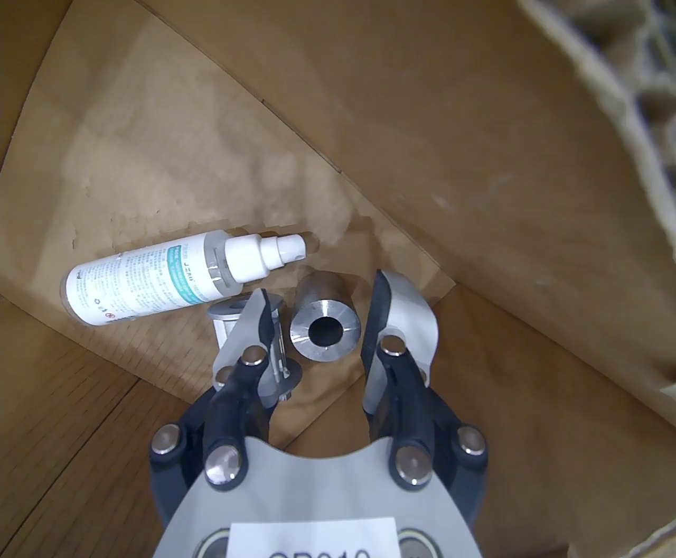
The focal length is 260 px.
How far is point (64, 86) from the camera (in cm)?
13.0
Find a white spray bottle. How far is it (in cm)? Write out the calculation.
Position in the image: (169, 280)
Edges: (176, 239), (191, 306)
Apparent size = sqrt((191 - 176)**2 + (306 - 239)**2) = 69 px
Physical size ~ 3.9 cm
Distance = focal length * physical size / apparent size = 260 * 3.9 / 69 = 14.7 cm
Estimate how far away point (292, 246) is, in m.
0.15
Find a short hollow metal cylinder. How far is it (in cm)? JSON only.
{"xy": [325, 324], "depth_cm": 15.2}
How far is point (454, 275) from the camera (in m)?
0.17
